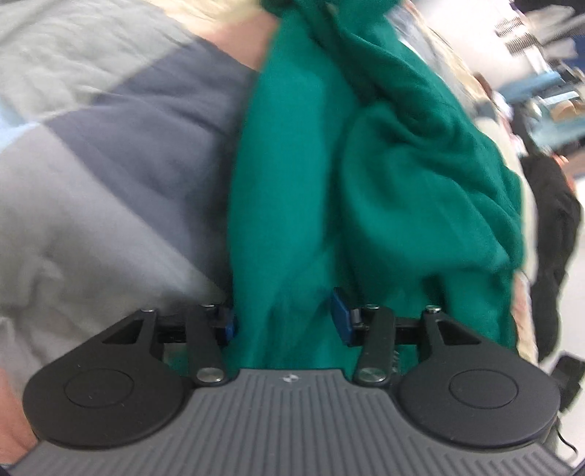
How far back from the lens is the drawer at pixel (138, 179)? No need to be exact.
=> I can't find the drawer in this picture.
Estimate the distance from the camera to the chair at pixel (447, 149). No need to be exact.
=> I can't see the chair here.
